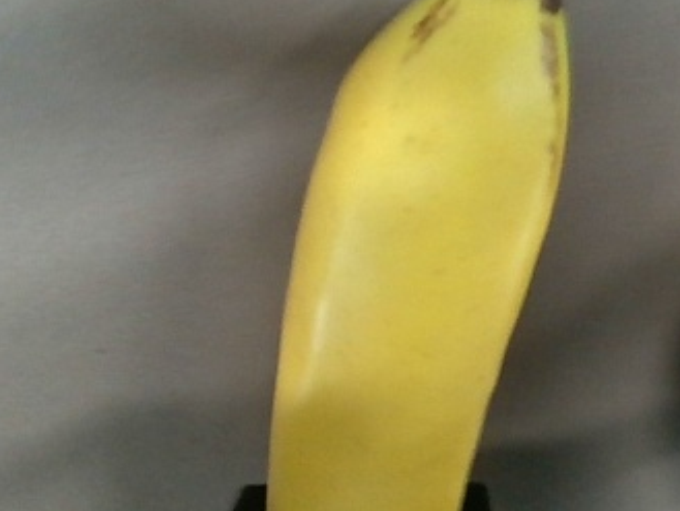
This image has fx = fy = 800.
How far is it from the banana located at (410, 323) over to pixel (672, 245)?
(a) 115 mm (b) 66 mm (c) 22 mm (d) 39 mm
(b) 66 mm

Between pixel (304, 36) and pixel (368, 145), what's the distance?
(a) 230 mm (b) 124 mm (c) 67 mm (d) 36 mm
(d) 36 mm

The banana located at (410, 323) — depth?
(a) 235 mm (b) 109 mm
(b) 109 mm

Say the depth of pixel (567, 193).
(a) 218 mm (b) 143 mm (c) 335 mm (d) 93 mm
(b) 143 mm

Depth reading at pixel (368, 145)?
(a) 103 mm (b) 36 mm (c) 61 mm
(a) 103 mm

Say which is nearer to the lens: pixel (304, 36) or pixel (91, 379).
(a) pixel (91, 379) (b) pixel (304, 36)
(b) pixel (304, 36)

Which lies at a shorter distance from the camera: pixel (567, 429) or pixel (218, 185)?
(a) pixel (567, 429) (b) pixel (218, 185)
(b) pixel (218, 185)

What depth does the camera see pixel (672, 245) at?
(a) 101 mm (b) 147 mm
(b) 147 mm

